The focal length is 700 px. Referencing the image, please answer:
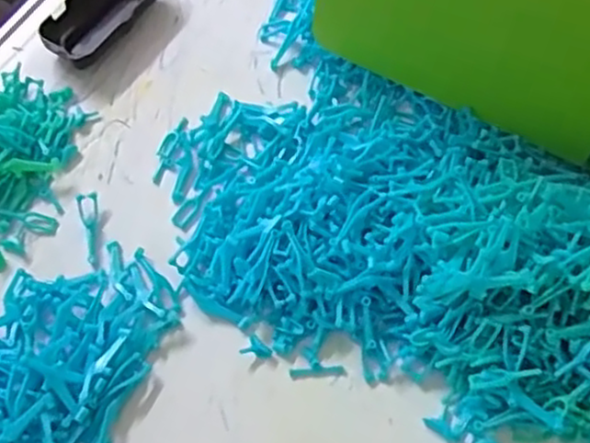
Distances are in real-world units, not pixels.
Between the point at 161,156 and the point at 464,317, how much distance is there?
23.2 centimetres

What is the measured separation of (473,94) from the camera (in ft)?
2.014

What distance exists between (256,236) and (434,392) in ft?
0.478

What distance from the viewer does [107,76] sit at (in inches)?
20.67

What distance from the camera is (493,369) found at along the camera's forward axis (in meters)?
0.420

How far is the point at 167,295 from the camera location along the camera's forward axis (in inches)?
17.60

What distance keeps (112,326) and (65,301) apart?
36 millimetres

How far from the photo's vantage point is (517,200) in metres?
0.436

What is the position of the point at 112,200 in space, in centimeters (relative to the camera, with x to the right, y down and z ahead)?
(-13.0, -1.5, 47.9)

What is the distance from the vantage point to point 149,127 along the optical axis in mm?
508

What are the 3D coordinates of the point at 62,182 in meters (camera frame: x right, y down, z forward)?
(-0.166, -0.028, 0.480)

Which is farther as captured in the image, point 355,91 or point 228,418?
point 355,91

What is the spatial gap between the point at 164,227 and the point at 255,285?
8.0 centimetres

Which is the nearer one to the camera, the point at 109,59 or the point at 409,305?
the point at 409,305

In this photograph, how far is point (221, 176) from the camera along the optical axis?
0.489 meters

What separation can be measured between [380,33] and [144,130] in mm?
215

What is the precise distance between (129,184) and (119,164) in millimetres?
18

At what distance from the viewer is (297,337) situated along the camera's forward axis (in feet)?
1.454

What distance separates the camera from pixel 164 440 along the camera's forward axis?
16.29 inches

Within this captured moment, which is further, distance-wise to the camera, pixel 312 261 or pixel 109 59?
pixel 109 59

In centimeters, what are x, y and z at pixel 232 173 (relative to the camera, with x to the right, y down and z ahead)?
(-4.5, -3.4, 49.1)
